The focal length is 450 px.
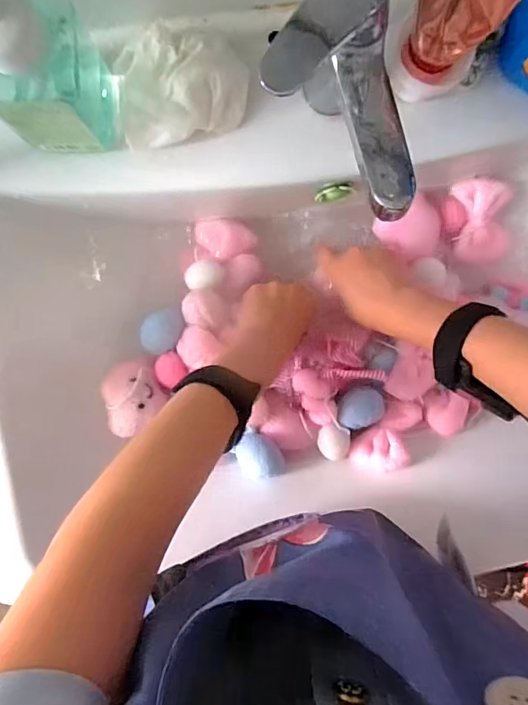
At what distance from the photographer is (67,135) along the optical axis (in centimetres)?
35.3

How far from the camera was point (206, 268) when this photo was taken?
46.0cm

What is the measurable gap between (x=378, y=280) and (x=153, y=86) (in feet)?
0.83

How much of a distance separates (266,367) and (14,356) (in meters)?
0.23

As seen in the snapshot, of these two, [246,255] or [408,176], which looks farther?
[246,255]

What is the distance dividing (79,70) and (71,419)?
29.9cm

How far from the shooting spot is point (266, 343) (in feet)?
1.36

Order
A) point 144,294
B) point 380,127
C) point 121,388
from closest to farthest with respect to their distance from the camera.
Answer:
point 380,127
point 121,388
point 144,294

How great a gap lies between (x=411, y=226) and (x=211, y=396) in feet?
0.95

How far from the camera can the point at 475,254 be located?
0.49m

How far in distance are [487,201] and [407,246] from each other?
3.84 inches

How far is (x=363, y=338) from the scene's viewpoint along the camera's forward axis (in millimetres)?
468

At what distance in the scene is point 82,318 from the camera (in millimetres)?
452

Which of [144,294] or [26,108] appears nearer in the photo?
[26,108]

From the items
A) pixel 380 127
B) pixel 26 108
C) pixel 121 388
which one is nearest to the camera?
pixel 380 127

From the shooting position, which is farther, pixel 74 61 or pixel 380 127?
pixel 74 61

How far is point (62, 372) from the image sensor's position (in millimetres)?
435

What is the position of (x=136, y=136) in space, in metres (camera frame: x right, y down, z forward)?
(-0.106, -0.179, 0.370)

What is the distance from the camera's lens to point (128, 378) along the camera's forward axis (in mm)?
444

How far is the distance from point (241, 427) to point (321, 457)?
6.06 inches

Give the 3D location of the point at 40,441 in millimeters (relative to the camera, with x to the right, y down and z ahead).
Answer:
(-208, 83, 417)

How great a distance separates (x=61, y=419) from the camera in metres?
0.43

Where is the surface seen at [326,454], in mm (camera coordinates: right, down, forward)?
(65, 106, 466)
